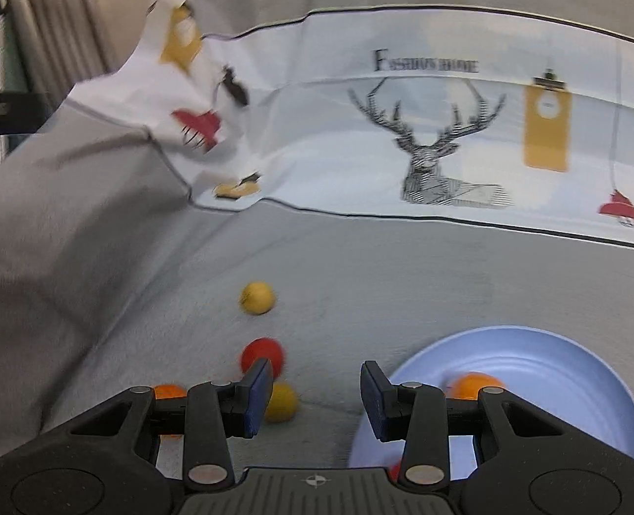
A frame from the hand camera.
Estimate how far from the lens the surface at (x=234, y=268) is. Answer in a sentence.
The camera is separated from the surface at (x=234, y=268) by 34.2 cm.
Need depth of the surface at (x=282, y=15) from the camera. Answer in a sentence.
In this image, the depth of the surface at (x=282, y=15) is roughly 40.2 cm.
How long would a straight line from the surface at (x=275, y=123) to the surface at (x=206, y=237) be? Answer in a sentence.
From the surface at (x=275, y=123) to the surface at (x=206, y=237) it is 20.3 cm.
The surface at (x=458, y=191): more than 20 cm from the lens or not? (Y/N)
Y
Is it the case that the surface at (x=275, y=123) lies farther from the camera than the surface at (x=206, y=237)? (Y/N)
Y
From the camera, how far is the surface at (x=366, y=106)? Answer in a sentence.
The surface at (x=366, y=106) appears at a camera distance of 44.6 cm.
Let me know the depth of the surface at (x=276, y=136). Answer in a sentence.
The camera sees the surface at (x=276, y=136) at a depth of 49.9 cm.
